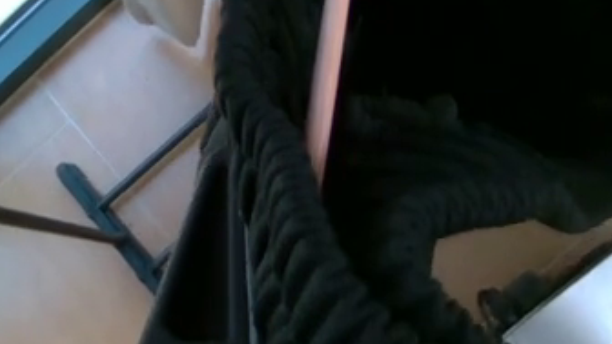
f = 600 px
Question: Say whether point (33, 323) is located less than 90cm from the camera that shot this. Yes or no?
Answer: No.

Question: What's the depth to point (59, 272)? (Unit: cm) Reply in plain English.
Answer: I'd say 115.5cm.

Question: Would point (101, 239) be farther from the viewpoint than point (166, 153)? Yes or no?
Answer: No.

Question: Point (51, 224) is how far from the camera? (Unit: cm) Reply in plain English.
Answer: It's about 81.0cm away.

Question: Where along the depth axis is point (82, 252), counting from the camera? (Unit: cm) Reply in plain English.
Answer: Somewhere near 116.0cm.

Question: camera to point (112, 290) distance pls
(Unit: cm) Reply in plain English.
Answer: Estimated at 114.5cm.

